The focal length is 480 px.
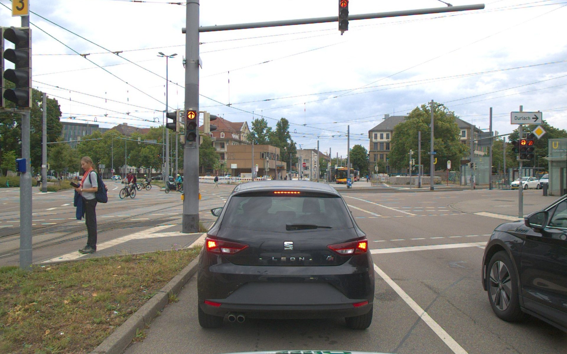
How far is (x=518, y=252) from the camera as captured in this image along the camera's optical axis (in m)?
4.93

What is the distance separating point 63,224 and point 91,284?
37.4ft

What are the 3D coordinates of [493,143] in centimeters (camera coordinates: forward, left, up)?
(5225, -2252, 324)

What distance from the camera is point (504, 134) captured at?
50845 mm

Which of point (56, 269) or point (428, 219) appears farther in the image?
point (428, 219)

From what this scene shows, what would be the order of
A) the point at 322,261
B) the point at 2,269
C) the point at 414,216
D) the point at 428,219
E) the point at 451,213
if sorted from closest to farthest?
the point at 322,261 → the point at 2,269 → the point at 428,219 → the point at 414,216 → the point at 451,213

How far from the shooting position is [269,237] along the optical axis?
4.20m

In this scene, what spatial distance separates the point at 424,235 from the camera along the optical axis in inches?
518

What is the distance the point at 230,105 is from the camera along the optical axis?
2805 centimetres

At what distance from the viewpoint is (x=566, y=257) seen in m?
4.20

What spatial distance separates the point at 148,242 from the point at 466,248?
7242mm

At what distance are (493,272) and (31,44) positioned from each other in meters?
6.79

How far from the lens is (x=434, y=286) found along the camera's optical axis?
6.81 m

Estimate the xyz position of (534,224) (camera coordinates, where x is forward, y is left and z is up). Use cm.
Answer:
(455, -235, -46)

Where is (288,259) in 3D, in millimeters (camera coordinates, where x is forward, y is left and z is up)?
(4178, -3, -710)

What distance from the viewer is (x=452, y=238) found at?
12698mm

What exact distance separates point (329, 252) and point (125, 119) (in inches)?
1257

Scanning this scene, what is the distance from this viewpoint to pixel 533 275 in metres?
4.59

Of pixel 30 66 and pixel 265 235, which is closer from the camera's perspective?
pixel 265 235

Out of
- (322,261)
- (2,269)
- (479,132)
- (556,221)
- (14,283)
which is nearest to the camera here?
(322,261)

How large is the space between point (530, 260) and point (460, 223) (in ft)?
43.7

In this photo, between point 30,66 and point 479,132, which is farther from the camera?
point 479,132

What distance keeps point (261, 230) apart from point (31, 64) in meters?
4.53
